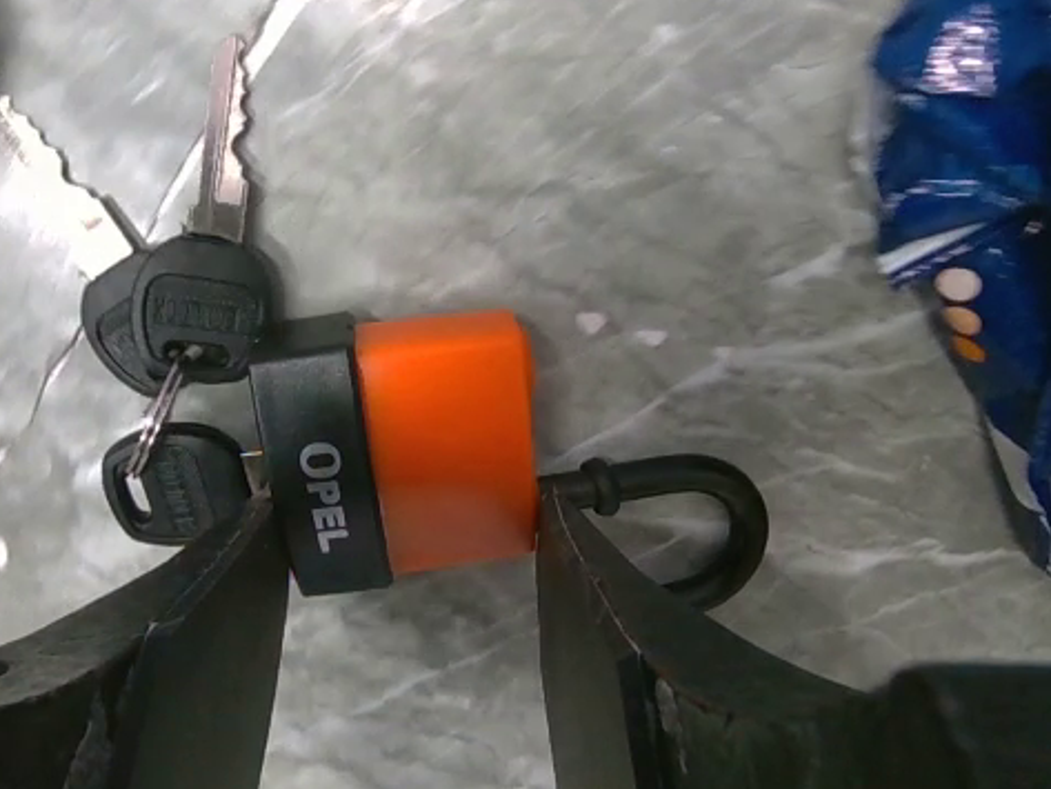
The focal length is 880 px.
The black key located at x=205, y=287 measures 2.1 centimetres across.
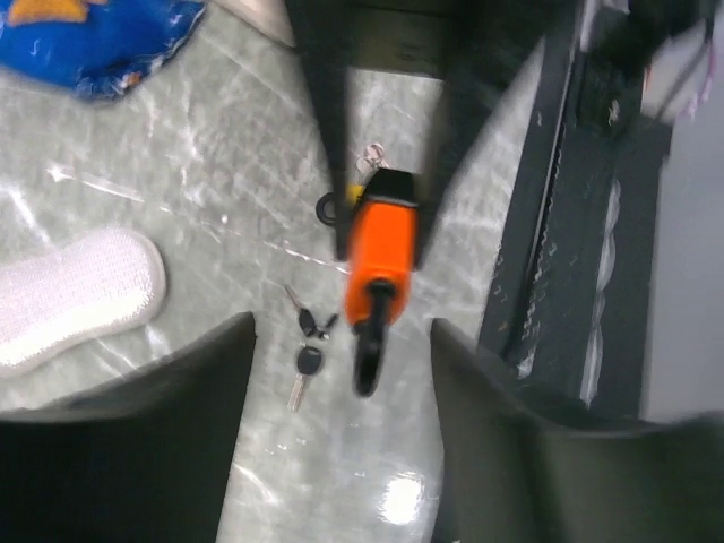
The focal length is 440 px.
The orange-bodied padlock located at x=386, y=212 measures 1.9 centimetres across.
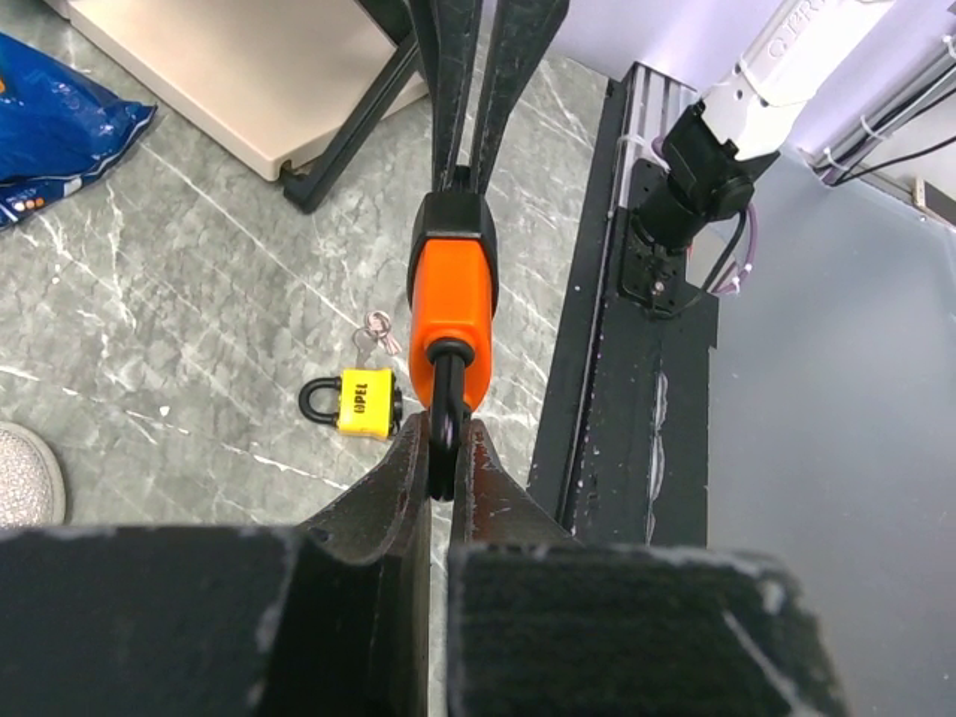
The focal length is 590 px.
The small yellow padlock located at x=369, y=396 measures 4.5 centimetres across.
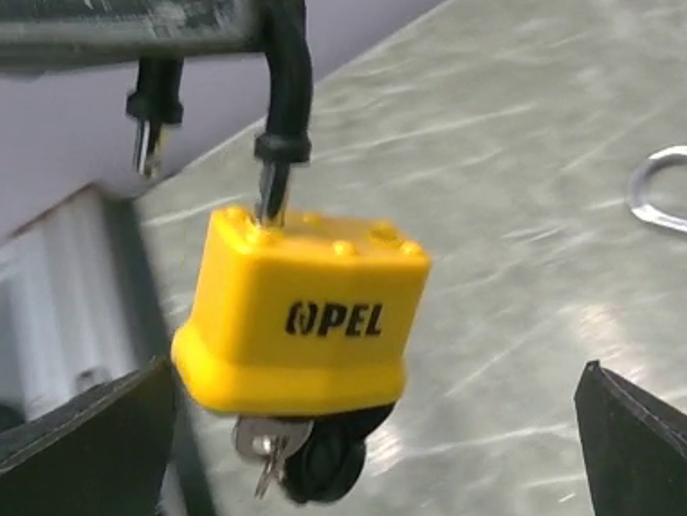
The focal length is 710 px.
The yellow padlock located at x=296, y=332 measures 4.2 centimetres across.
